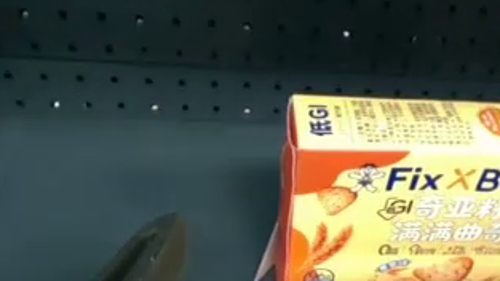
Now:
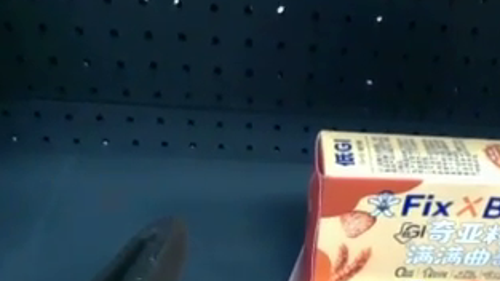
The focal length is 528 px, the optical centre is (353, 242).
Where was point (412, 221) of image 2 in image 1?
[398, 195]
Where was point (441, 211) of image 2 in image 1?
[430, 185]
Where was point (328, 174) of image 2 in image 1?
[302, 147]
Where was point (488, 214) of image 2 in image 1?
[481, 187]
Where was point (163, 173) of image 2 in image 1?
[121, 138]
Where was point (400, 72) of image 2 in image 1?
[380, 23]
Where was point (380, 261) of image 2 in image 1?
[363, 238]
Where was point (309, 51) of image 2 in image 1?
out of view
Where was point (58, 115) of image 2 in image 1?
out of view
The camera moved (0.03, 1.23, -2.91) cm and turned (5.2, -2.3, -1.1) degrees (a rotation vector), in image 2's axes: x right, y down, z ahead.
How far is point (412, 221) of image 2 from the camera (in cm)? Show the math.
Same point in image 1: (398, 195)
Lens distortion: small
Corrected for the turn = (398, 195) rotated by (-5.2, 2.3, 1.1) degrees = (420, 244)
Shift in y = 244 - 221 = 23 px
Pixels from centre = 244 - 242 = 2 px
Depth = (focal length * move down - pixels from centre * move ahead) / shift = (528 * 1.23 - 2 * (-2.91)) / 23 = (649.44 - (-5.82)) / 23 = 655.26 / 23 = 28.5 cm
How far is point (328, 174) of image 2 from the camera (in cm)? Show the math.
Same point in image 1: (302, 147)
Lens distortion: small
Corrected for the turn = (302, 147) rotated by (-5.2, 2.3, 1.1) degrees = (325, 195)
Shift in y = 195 - 174 = 21 px
Pixels from centre = 195 - 242 = -47 px
Depth = (focal length * move down - pixels from centre * move ahead) / shift = (528 * 1.23 - (-47) * (-2.91)) / 21 = (649.44 - 136.77) / 21 = 512.67 / 21 = 24.4 cm
